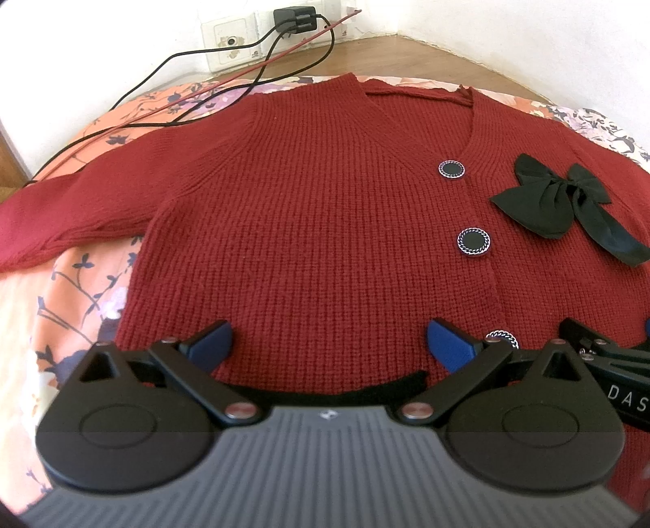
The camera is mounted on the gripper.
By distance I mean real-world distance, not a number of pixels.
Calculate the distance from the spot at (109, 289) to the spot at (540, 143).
41.7 cm or so.
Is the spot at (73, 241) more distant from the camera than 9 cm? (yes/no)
yes
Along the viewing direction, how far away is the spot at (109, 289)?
About 17.3 cm.
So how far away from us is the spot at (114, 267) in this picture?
The spot at (114, 267) sits about 18.4 cm away.
